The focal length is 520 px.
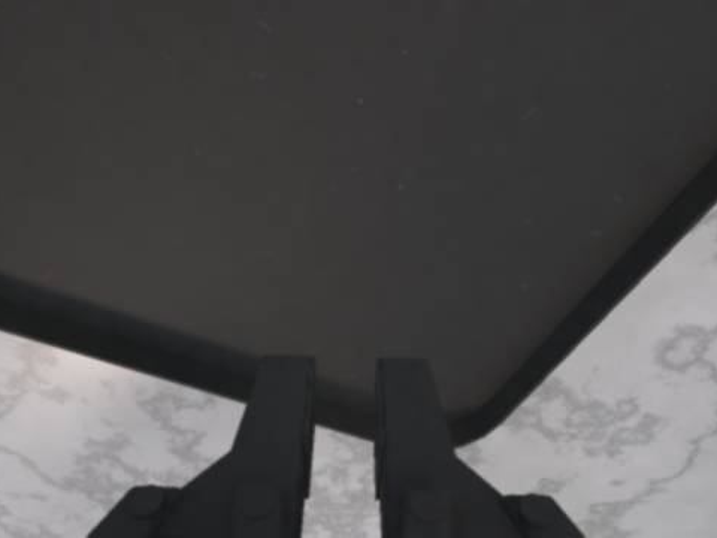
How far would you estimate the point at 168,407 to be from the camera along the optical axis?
27.0 cm

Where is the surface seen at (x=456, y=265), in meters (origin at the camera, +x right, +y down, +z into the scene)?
(0.041, -0.002, 0.217)

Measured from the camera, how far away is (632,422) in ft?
0.920

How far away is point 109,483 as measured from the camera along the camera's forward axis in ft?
1.012

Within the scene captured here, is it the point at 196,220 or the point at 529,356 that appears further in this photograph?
the point at 529,356

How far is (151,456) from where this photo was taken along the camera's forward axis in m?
0.294

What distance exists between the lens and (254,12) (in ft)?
0.529

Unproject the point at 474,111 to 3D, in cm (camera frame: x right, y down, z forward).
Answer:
(4.0, -5.5, 18.0)

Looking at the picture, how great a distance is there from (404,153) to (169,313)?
12.6cm

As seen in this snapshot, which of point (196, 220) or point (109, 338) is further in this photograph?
point (109, 338)

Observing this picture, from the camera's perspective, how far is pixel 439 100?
17.8 centimetres

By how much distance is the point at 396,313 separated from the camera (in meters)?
0.231

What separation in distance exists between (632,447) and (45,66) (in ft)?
1.089

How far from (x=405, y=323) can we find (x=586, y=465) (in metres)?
0.158

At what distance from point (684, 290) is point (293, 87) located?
7.44 inches

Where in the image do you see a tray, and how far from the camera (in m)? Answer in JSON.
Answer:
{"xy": [320, 175], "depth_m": 0.193}

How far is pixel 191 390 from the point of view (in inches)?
10.36
